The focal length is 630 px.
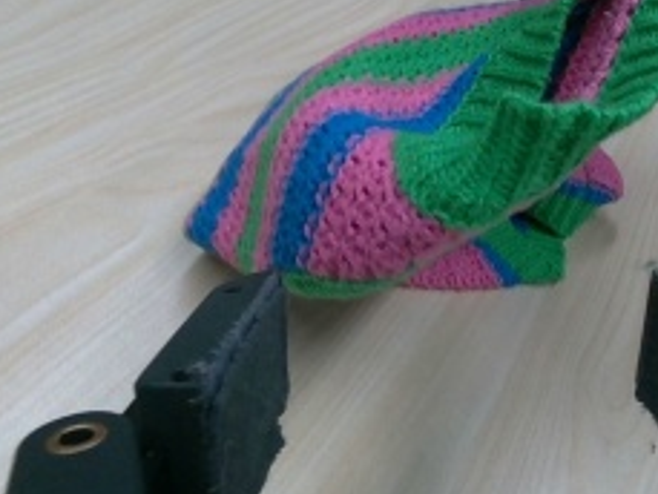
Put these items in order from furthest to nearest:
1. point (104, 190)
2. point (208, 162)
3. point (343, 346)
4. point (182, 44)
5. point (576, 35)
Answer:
1. point (182, 44)
2. point (208, 162)
3. point (104, 190)
4. point (343, 346)
5. point (576, 35)

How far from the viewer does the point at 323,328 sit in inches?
7.65

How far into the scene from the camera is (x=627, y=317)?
22.0cm

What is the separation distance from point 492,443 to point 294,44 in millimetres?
222

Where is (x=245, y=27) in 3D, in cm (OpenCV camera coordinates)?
(-4.0, -10.8, 32.0)

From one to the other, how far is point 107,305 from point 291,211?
0.066m

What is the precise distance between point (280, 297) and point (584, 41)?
8.7cm

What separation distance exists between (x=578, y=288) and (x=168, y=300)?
0.146m

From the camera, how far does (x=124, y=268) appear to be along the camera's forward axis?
199 mm

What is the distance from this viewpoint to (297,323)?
19.4cm

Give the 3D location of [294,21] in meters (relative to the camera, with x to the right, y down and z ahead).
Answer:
(-0.017, -0.118, 0.336)

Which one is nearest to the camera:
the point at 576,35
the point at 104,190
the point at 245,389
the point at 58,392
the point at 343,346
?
the point at 245,389

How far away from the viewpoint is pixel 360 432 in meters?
0.170

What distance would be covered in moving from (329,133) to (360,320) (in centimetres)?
6.7

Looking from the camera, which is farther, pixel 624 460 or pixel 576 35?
pixel 624 460

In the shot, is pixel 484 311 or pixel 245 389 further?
pixel 484 311

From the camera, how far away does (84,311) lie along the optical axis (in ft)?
0.607

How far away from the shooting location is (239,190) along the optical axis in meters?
0.180

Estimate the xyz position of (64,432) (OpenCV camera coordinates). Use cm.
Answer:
(-2.8, 2.0, 6.9)

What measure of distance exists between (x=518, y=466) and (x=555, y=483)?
12 mm

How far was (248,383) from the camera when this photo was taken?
0.082 meters

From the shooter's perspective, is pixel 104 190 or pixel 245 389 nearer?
pixel 245 389

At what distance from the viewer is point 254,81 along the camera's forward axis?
0.287m
